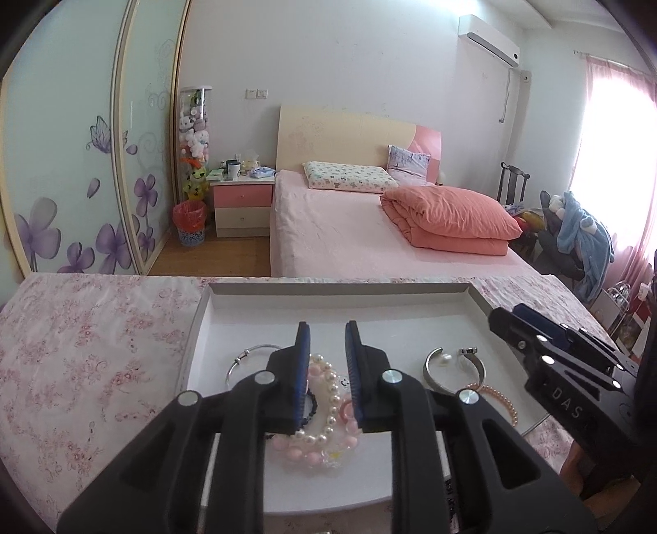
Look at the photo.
### What's the range from the camera to the spot at [259, 408]? Roughly is fine.
63 millimetres.

### depth of the spot at [209, 166]
Roughly is fine.
1836 millimetres.

### camera to the spot at [332, 304] distance pls
Roughly is fine.
275 millimetres.

### Please estimate how far the spot at [150, 317] lies from the spot at [271, 255]. Roughly is fine.
1165 millimetres.

### Distance of the spot at [138, 191] relative to the spot at [259, 408]? Roughly is fine.
1712 millimetres.

### What distance is the spot at [271, 255] from the camera at? Roughly is fine.
1381 millimetres.

### From where this photo was taken, how far away is the spot at [138, 191]? Roughly is fine.
1205 millimetres.

### Which object has the greater depth, the spot at [150, 317] or the spot at [337, 406]?
The spot at [150, 317].

